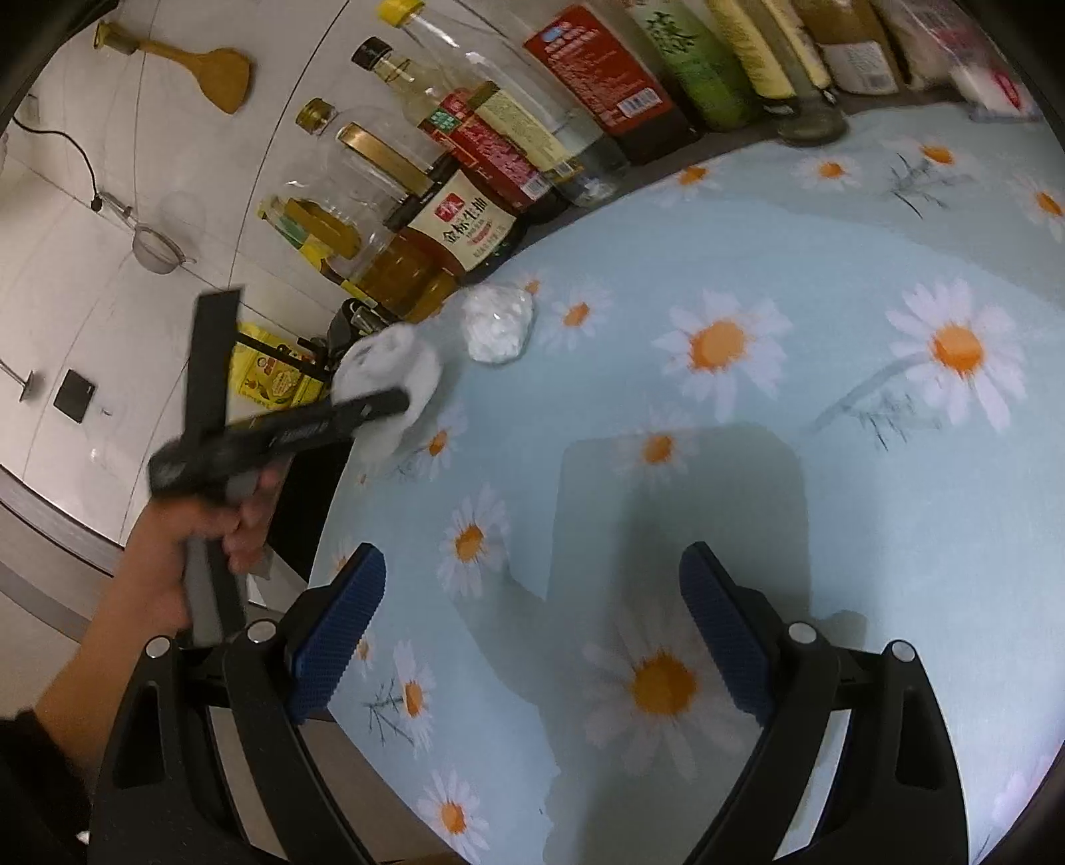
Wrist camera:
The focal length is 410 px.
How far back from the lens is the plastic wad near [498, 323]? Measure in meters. Somewhere near 0.240m.
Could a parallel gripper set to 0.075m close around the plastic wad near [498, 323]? Yep.
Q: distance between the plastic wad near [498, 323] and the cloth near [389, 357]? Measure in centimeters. Around 8.0cm.
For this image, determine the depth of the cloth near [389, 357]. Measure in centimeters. The depth is 26.0cm.
